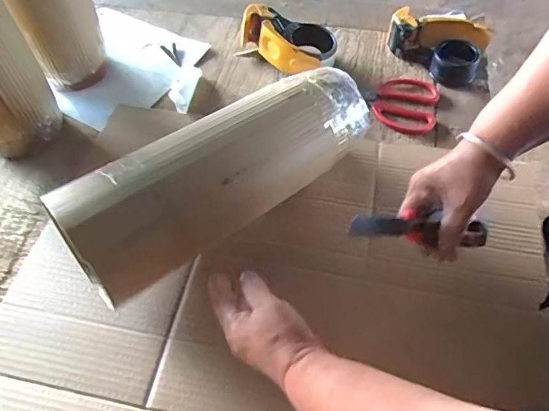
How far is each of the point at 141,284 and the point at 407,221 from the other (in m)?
0.28

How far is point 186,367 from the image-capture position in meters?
0.51

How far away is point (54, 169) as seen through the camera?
681 mm

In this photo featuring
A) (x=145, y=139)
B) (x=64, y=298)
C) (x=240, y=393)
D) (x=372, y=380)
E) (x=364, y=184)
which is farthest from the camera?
(x=145, y=139)

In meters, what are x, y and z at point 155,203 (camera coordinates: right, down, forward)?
(-0.118, -0.002, 0.458)

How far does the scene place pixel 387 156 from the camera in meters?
0.69

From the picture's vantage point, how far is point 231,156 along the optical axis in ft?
1.64

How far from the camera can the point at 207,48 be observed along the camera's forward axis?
0.85m

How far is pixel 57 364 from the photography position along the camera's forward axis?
1.670 ft

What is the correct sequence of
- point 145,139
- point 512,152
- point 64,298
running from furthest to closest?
point 145,139, point 64,298, point 512,152

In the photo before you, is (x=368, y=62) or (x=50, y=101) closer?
(x=50, y=101)

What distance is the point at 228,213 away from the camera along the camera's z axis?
0.52m

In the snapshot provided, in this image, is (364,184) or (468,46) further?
(468,46)

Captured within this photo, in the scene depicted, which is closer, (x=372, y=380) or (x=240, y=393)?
(x=372, y=380)

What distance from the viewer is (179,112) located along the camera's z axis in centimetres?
74.3

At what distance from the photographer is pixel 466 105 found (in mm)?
742

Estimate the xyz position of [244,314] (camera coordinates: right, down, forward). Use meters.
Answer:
(-0.027, 0.099, 0.418)

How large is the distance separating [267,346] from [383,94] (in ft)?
1.69

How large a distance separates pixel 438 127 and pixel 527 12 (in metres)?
1.79

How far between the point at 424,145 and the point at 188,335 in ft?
1.46

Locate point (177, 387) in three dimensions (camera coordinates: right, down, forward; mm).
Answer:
(-105, 195, 495)

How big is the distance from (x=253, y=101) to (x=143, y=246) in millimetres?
220

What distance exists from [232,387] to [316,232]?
0.708ft
